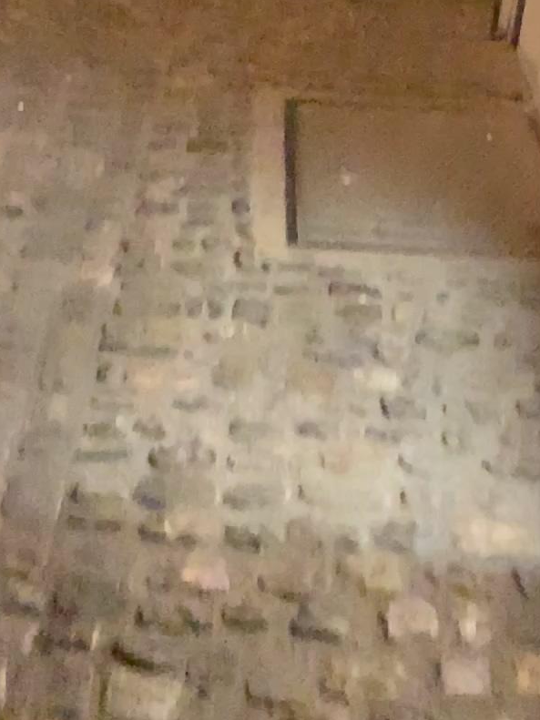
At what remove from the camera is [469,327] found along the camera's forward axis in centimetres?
270

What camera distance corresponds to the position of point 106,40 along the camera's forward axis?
13.5ft

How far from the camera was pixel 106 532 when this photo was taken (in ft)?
6.91

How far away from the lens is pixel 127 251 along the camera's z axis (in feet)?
9.50

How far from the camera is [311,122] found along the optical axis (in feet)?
11.9

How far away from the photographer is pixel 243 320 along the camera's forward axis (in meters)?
2.68

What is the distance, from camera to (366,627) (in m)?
1.94

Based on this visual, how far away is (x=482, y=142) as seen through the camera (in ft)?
11.7

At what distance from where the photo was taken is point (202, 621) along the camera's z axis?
1942 millimetres
